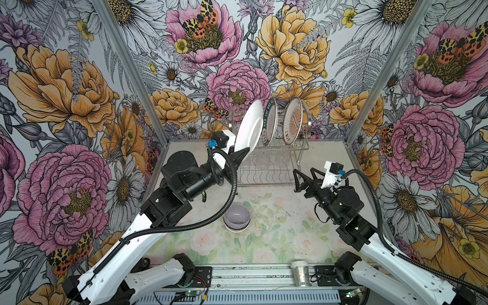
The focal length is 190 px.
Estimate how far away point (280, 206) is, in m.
0.953
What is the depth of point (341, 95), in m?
1.056
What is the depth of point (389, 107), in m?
0.934
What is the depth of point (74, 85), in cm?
62.7
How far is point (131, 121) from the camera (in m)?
0.931
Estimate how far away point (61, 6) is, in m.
0.588
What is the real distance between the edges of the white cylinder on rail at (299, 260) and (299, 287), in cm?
8.5
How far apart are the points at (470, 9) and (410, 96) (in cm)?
29.6
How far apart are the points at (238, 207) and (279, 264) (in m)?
0.283
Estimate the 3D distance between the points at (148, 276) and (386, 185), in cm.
105.8
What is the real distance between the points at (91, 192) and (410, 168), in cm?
125.1
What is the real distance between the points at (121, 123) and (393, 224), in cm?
132.9
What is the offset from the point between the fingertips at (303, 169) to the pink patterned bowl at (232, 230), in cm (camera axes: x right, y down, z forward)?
-26.9, 26.0, 9.3
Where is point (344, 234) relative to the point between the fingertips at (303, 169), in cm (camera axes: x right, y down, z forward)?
7.2, 17.4, -16.4
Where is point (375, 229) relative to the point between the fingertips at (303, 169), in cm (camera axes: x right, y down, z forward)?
15.3, 15.6, -17.4
